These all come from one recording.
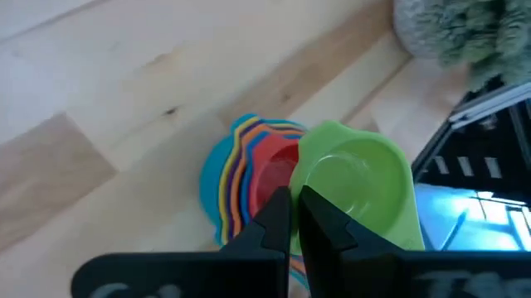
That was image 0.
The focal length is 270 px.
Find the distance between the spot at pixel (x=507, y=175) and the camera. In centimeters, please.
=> 44.9 centimeters.
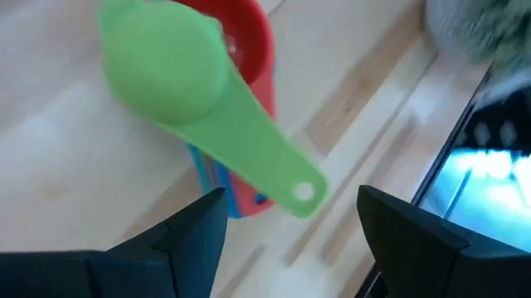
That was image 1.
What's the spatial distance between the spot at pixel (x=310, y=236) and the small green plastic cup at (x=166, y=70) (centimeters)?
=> 21.3 centimeters.
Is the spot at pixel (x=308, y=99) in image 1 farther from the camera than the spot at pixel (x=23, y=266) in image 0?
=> Yes.
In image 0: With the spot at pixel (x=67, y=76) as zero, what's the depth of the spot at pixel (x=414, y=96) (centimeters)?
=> 16.5 centimeters.
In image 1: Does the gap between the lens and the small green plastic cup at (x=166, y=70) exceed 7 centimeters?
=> Yes.
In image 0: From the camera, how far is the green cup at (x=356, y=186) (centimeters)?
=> 12.5 centimeters.
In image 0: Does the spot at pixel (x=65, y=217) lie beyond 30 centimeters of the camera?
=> No.
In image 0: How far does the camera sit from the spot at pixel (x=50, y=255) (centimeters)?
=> 15.1 centimeters.
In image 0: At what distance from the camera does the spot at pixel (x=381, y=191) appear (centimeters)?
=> 12.2 centimeters.
